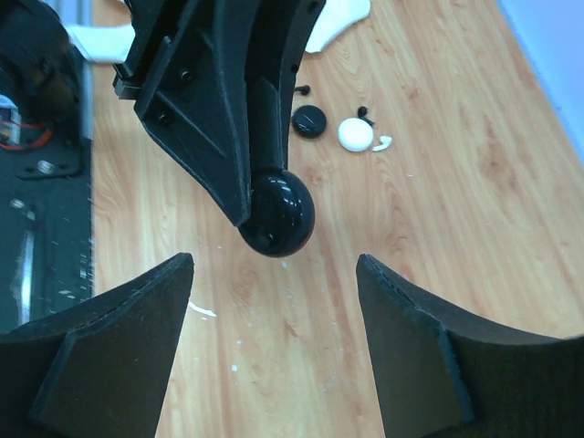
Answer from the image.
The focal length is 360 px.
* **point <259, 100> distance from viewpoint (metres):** 0.195
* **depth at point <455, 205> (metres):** 0.487
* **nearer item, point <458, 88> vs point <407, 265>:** point <407, 265>
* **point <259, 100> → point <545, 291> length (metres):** 0.467
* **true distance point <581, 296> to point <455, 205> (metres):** 0.199
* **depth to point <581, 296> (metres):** 0.464
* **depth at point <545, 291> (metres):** 0.458
